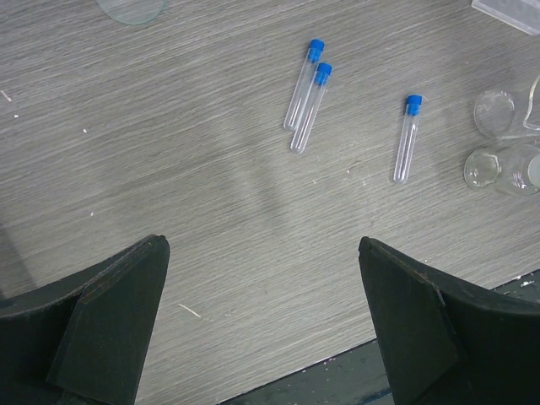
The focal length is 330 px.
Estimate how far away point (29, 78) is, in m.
0.276
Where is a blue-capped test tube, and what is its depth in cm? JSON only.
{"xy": [297, 105], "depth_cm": 30.3}
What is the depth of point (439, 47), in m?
0.318
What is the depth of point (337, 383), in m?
0.339
